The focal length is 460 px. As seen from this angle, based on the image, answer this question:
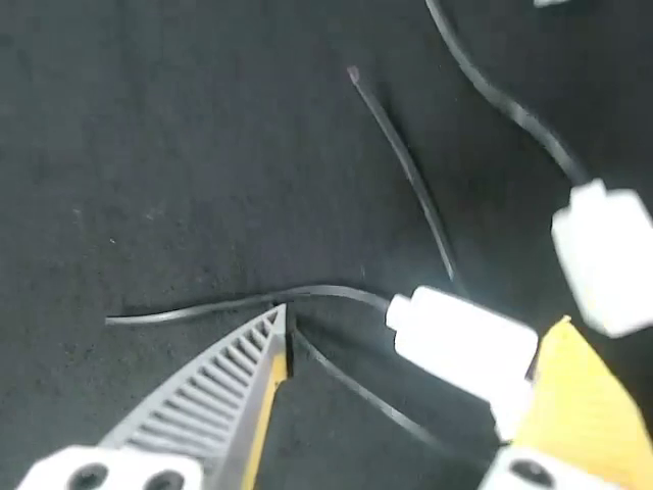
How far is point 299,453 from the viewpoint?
213 mm

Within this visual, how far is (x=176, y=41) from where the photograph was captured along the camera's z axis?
213 millimetres

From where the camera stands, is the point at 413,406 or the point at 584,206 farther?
the point at 413,406

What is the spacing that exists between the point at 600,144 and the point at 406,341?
0.115 meters

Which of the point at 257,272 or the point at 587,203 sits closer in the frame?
the point at 587,203

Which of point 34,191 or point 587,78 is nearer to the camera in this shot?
point 587,78

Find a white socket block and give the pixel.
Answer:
(459, 339)

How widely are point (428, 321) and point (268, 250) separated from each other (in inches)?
2.97

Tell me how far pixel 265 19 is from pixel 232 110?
4.3 centimetres

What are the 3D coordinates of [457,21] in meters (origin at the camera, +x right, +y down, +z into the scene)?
(0.061, -0.093, 0.200)

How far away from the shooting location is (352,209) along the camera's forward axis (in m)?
0.205

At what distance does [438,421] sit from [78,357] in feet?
0.556

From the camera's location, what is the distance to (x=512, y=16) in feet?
0.648

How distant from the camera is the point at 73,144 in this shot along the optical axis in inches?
8.59

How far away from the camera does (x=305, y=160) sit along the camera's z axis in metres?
0.207

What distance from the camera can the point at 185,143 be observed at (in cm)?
21.2

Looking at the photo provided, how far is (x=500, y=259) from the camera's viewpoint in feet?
0.655

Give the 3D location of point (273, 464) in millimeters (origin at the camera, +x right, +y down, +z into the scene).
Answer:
(-19, 104, 214)
